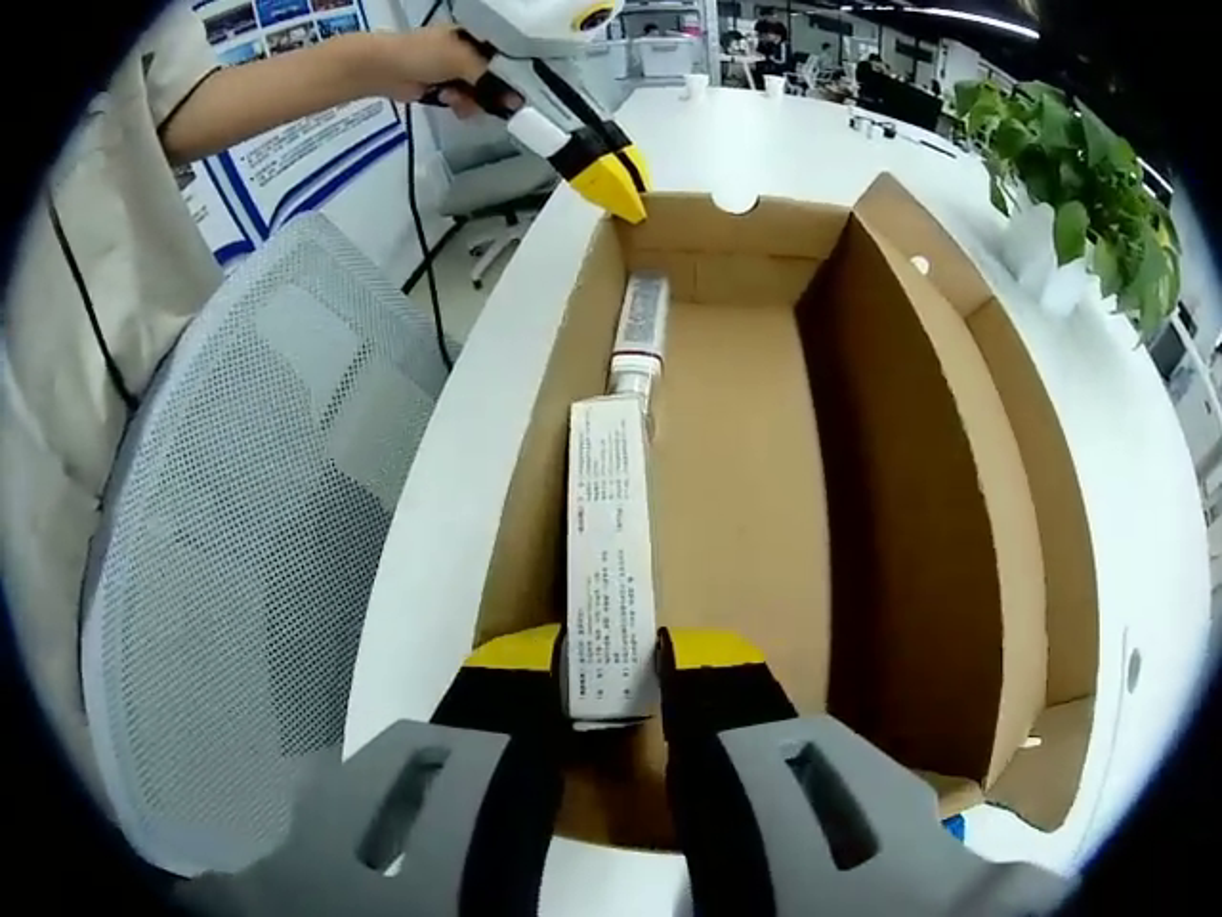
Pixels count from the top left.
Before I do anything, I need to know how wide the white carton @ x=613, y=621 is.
26 mm.
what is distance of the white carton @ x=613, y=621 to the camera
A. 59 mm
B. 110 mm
B
